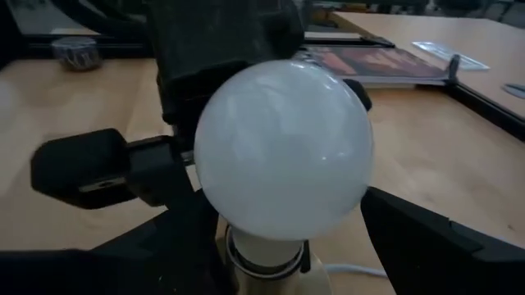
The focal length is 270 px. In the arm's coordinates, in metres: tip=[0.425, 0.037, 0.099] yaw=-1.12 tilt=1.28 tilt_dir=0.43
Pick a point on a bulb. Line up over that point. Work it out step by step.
Bulb: pixel (283, 134)
Where the gripper would land: (289, 194)
Gap right in the image ≈ -0.007 m
Gap up in the image ≈ -0.015 m (measured parallel to the ground, though from here the point appears above the landing spot)
Image right, in the arm's axes = (cos(yaw), sin(yaw)) = (cos(-1.12), sin(-1.12)) = (0.436, -0.900)
Image up, in the arm's axes = (-sin(yaw), cos(yaw)) = (0.900, 0.436)
Move = gap right × image right + gap up × image up = -0.007 × (0.436, -0.900) + (-0.015) × (0.900, 0.436) = (-0.017, 0.000) m
Target = tip + move = (0.425, 0.037) + (-0.017, 0.000) = (0.408, 0.037) m
Length of the move = √((-0.017)² + 0.000²) = 0.017 m
Lined up before the move (within 0.02 m)? 0.017 < 0.02, so yes
